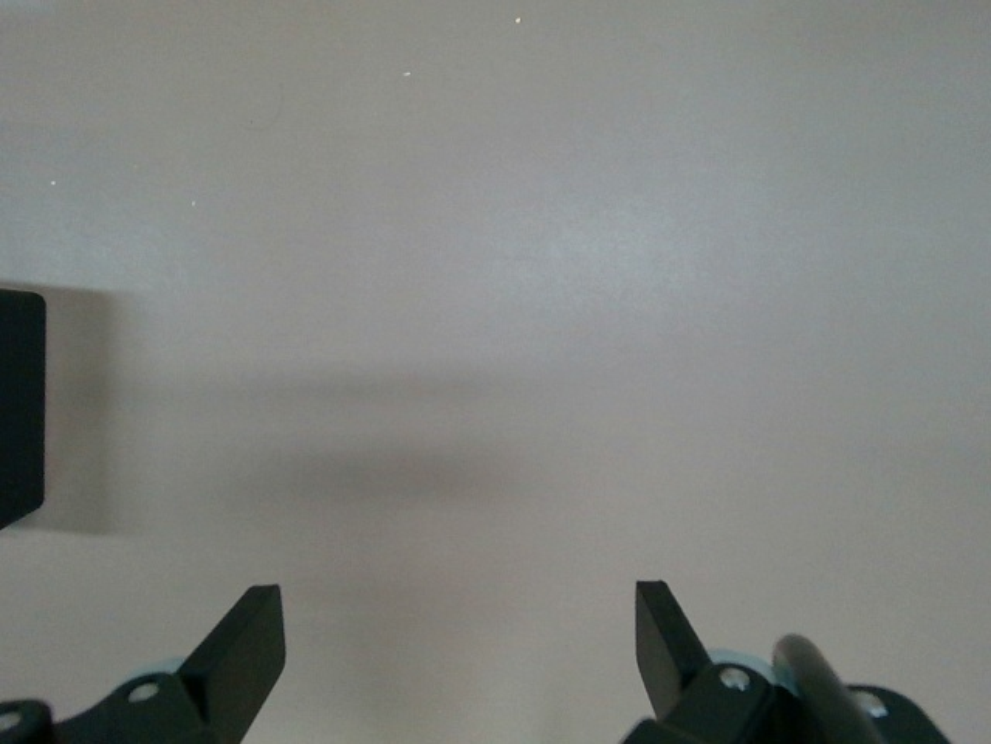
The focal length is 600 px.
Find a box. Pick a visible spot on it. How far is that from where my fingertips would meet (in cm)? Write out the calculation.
Where the fingertips would meet: at (459, 592), depth ≈ 16.4 cm
Box: at (19, 406), depth ≈ 56.4 cm
Forward = object depth - fingertip depth = 56.4 - 16.4 = 40.0 cm
Right of the fingertips ≈ -44.5 cm
Down from the fingertips ≈ -2.9 cm
Straight-line distance = sqrt(forward^2 + right^2 + down^2) = sqrt(40.0^2 + (-44.5)^2 + (-2.9)^2) = 59.9 cm
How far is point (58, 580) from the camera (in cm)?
62.5
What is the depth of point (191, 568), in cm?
62.1
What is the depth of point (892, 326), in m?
0.58
